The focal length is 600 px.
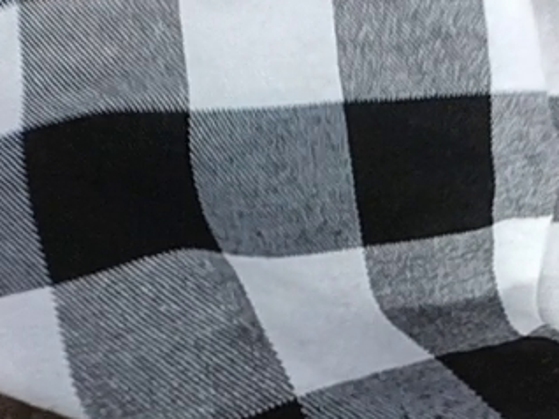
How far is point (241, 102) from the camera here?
139 millimetres

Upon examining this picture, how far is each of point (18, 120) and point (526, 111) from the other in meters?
0.12

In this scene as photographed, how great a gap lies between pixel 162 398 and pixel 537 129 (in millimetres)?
113

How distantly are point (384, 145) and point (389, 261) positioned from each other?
28mm

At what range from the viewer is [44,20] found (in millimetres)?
132

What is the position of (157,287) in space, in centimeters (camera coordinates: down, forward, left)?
(1.5, 11.5, 2.4)

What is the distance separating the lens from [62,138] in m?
0.12

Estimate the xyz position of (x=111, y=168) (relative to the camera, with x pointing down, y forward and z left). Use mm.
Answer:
(-9, 124, 35)

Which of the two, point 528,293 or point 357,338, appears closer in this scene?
point 357,338

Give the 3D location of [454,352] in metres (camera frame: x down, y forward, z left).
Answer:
(0.033, 0.133, -0.040)

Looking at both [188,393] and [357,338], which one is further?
[357,338]

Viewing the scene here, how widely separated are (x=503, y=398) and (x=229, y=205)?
74 mm

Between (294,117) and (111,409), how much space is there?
78 mm

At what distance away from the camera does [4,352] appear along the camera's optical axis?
0.11 meters

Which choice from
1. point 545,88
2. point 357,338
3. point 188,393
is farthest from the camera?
point 545,88

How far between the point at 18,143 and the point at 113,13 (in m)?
0.04

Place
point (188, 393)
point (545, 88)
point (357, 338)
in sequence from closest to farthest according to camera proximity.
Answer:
point (188, 393) < point (357, 338) < point (545, 88)

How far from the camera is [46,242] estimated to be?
0.380ft

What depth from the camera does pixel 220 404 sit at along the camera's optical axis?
10.6cm

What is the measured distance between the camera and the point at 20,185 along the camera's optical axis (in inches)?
4.66

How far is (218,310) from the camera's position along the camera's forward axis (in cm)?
11.4

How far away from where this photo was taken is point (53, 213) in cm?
11.8
